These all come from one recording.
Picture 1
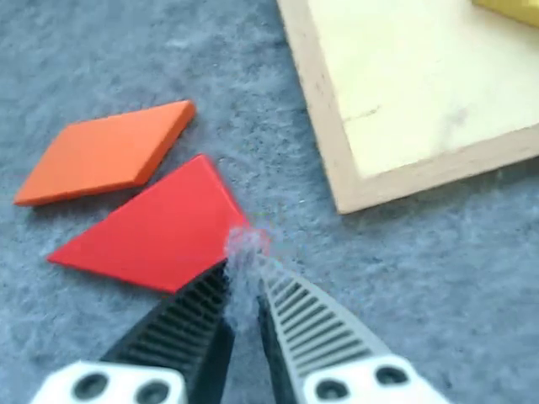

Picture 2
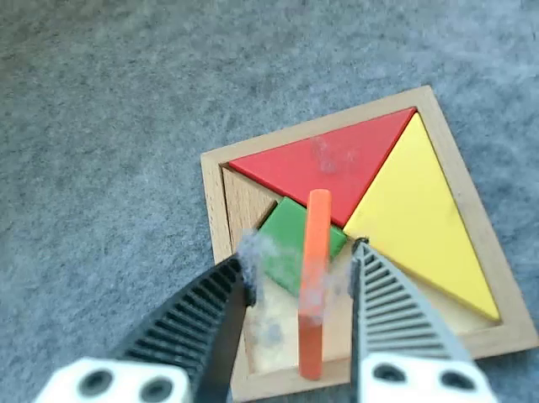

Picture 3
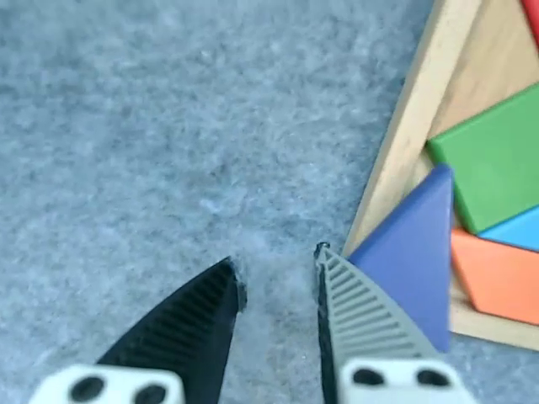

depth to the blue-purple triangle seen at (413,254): 11.3 cm.
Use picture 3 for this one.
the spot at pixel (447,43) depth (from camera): 10.1 cm.
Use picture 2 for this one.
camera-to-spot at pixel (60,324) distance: 19.4 cm.
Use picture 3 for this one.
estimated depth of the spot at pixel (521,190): 11.3 cm.
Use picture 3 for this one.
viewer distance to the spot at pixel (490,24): 9.8 cm.
